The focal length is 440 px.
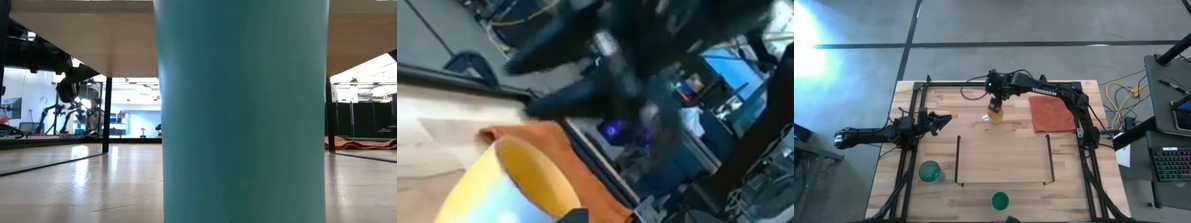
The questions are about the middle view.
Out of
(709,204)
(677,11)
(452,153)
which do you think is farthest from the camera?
(709,204)

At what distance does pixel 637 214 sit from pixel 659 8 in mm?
513

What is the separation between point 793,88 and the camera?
0.562m

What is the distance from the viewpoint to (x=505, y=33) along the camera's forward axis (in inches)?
171.09

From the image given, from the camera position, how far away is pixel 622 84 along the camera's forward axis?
31.0cm

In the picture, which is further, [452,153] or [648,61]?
[452,153]

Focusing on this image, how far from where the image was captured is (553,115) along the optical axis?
333mm

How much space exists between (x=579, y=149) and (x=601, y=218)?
19.0 cm

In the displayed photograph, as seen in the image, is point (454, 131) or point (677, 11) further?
point (454, 131)

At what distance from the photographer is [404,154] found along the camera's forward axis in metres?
0.410

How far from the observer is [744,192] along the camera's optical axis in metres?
0.661

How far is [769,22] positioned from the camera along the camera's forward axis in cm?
34.3

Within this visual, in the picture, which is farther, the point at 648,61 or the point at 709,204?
the point at 709,204

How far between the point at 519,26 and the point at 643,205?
12.276ft

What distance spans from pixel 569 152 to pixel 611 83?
44.9cm

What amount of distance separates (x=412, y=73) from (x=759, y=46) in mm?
1039

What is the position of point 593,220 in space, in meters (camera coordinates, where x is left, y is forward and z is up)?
(0.003, 0.602, -0.153)

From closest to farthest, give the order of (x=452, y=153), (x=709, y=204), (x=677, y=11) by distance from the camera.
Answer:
1. (x=677, y=11)
2. (x=452, y=153)
3. (x=709, y=204)

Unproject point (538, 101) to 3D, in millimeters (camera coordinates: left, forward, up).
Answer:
(43, 332, 7)

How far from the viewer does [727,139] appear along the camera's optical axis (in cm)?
128.9

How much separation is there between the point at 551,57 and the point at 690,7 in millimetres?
117

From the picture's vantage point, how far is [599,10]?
0.340 m

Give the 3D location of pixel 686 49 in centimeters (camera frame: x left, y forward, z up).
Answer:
(-6.7, 32.5, 4.5)
